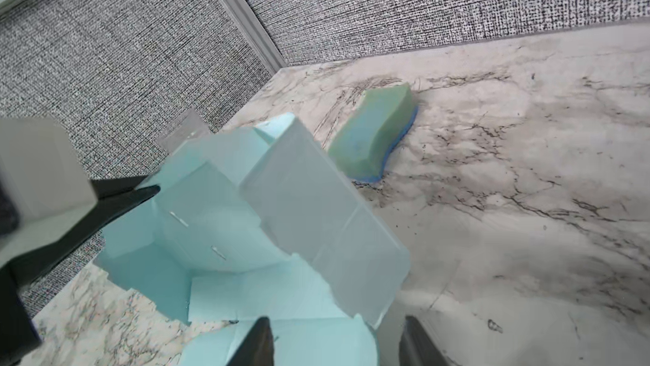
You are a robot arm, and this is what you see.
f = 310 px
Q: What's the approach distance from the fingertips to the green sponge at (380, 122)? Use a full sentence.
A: Only counting the approach direction, the green sponge at (380, 122) is forward of the fingertip plane by 9.5 inches.
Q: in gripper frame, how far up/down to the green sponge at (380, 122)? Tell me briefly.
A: You'd move 1.1 inches down.
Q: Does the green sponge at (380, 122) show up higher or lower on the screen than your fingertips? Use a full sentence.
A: The green sponge at (380, 122) is higher in the shot.
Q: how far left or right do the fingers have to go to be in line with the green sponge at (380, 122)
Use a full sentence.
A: In the left-right direction, the green sponge at (380, 122) is displaced from the claw by 1.9 inches right.
